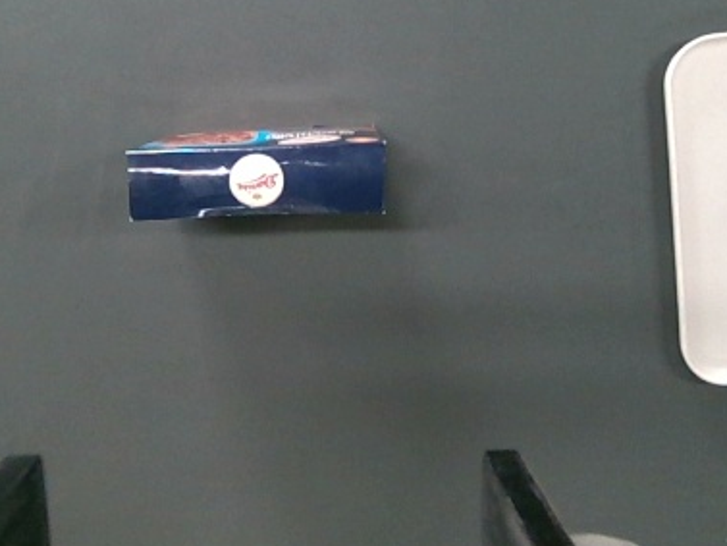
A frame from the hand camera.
(1) Report the point-to-point distance between the box at <257, 176> and pixel <596, 76>. Answer in a sentence.
Solution: It comes to 27.6 cm.
(2) Of pixel <249, 357> and the box at <257, 176>, which lies nearer to the camera? Answer in a sentence.
Solution: That would be the box at <257, 176>.
(3) Which is the far one, pixel <191, 163> or pixel <689, 382>? Tell me briefly.
Solution: Probably pixel <689, 382>.
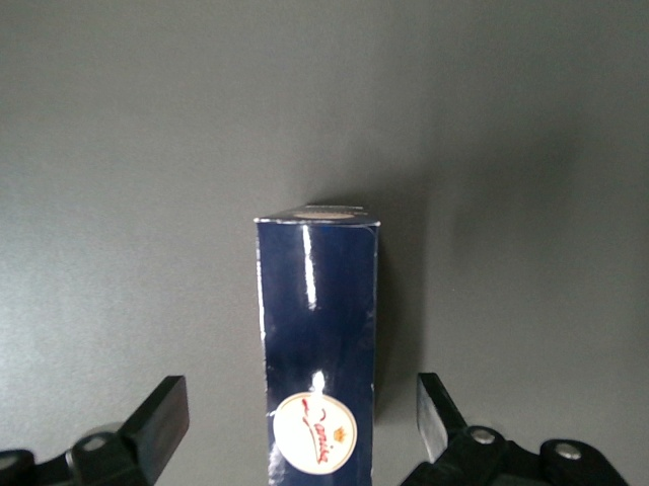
(4) Report the point-to-point distance between pixel <323, 468> and the cookie box at <321, 345>. Answer in a sentence.
Solution: It comes to 4.5 cm.
(5) Of pixel <158, 96> and pixel <419, 387>, which lies nearer to the camera? Answer in a sentence.
Solution: That would be pixel <419, 387>.
(6) Which is the far one, pixel <519, 69> or pixel <353, 311>? Tell me briefly.
Solution: Probably pixel <519, 69>.
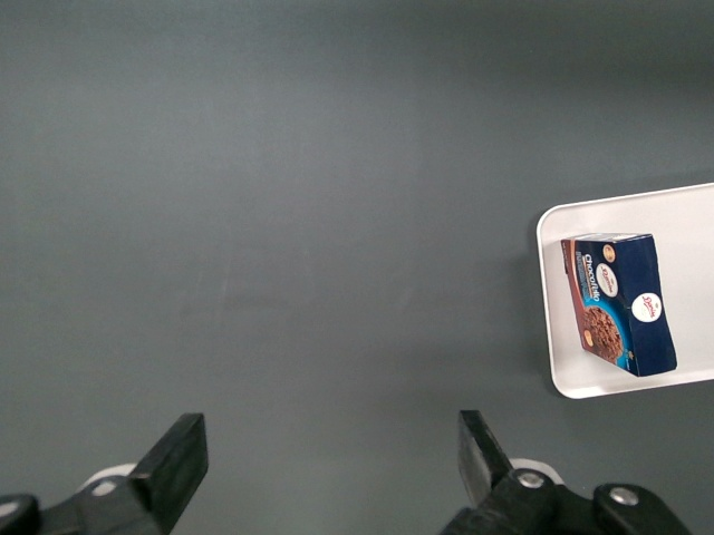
(7) Report the point-to-point distance between the tray at <556, 333> and pixel <326, 74>. Answer in a sentence.
Solution: It comes to 46.2 cm.
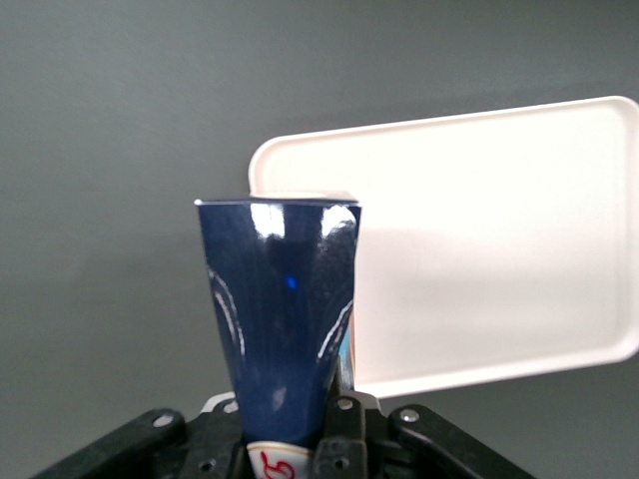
(8) Report the point-to-point distance between the tray at <498, 250> and pixel <395, 410>. Answer in a sentence.
Solution: It comes to 31.1 cm.
